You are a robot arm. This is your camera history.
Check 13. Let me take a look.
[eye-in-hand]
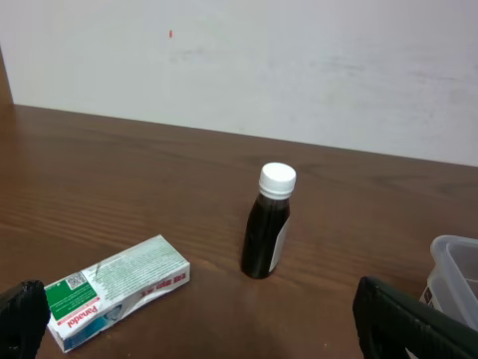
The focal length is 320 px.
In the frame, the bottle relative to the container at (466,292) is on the left.
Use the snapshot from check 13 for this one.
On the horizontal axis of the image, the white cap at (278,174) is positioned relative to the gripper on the right.
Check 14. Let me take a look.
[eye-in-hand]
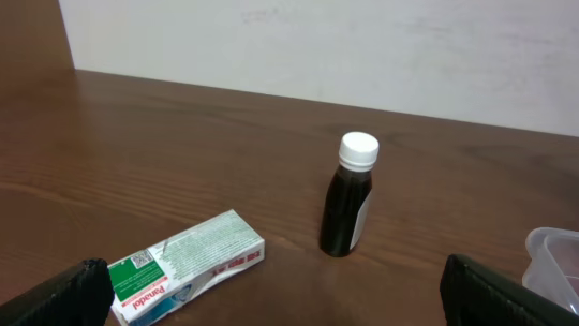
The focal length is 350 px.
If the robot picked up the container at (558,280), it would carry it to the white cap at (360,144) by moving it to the left in the frame.
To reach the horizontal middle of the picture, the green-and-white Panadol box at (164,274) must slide right.
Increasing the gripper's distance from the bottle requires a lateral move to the left.
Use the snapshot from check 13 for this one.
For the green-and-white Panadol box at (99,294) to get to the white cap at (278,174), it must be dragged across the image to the right.
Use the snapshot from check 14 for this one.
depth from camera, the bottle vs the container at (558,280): farther
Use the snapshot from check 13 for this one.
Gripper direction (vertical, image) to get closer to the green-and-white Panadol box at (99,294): down.
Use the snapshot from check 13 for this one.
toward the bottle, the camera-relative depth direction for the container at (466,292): farther
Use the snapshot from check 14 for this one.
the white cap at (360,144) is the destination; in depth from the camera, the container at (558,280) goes farther
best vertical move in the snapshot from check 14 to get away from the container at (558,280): up
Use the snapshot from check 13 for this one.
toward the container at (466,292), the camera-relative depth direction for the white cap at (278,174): closer
